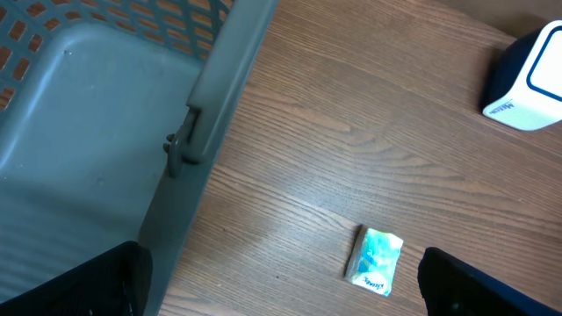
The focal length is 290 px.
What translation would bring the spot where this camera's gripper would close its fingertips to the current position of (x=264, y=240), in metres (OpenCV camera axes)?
(-0.022, 0.073, 0.276)

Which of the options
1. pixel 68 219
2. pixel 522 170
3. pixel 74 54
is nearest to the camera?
pixel 68 219

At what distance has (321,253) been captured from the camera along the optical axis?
14.86 inches

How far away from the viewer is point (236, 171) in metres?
0.38

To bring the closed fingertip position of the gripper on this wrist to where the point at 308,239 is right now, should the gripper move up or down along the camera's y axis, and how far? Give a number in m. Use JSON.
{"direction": "down", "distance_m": 0.072}

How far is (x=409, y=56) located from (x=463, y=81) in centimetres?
9.3

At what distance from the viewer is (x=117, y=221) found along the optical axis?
0.35 meters

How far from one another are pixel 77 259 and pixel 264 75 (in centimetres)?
33.2

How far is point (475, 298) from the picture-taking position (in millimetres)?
69

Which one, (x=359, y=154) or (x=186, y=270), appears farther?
(x=359, y=154)

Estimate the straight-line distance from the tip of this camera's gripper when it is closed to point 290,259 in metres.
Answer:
0.29

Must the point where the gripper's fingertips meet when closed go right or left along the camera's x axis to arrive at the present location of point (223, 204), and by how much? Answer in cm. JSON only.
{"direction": "left", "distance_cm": 7.5}

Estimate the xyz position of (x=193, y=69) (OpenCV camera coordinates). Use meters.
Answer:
(-0.121, -0.122, 0.388)

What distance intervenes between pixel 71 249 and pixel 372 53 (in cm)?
48.0

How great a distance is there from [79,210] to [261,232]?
0.23 metres

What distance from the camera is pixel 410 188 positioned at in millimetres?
404

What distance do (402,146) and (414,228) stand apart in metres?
0.12

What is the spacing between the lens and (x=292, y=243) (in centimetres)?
37.5

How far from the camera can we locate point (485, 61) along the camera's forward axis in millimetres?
447

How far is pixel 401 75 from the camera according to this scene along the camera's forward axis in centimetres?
42.7

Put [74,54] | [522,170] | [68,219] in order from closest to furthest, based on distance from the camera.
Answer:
1. [68,219]
2. [74,54]
3. [522,170]

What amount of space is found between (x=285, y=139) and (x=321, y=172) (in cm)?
6.7

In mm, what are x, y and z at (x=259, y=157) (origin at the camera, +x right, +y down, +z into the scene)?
(-30, -2, 385)

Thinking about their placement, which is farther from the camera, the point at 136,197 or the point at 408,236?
the point at 408,236

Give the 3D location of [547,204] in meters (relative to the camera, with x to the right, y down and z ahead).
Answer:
(0.400, 0.068, 0.426)

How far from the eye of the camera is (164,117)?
37.6 cm

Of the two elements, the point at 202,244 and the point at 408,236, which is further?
the point at 408,236
